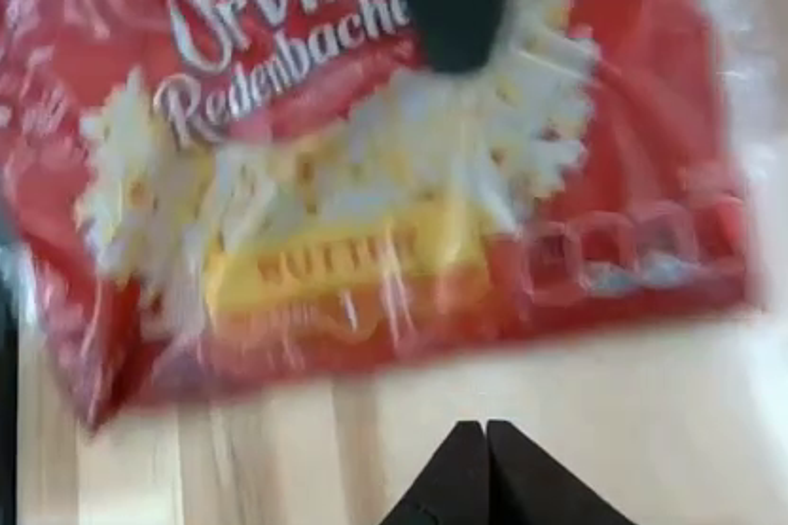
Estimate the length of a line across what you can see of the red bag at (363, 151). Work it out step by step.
Physical size ~ 18.0 cm
Edges: (10, 216), (720, 86)
Size in the image = sqrt((720 - 10)**2 + (216 - 86)**2) = 722 px
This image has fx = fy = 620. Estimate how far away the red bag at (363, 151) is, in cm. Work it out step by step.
Depth = focal length * physical size / size in the image = 620 * 18.0 / 722 = 15.5 cm
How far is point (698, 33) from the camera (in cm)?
12.9
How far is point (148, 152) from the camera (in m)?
0.162
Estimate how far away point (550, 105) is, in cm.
13.6
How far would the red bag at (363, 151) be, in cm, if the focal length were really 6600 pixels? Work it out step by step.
Depth = focal length * physical size / size in the image = 6600 * 18.0 / 722 = 164.5 cm
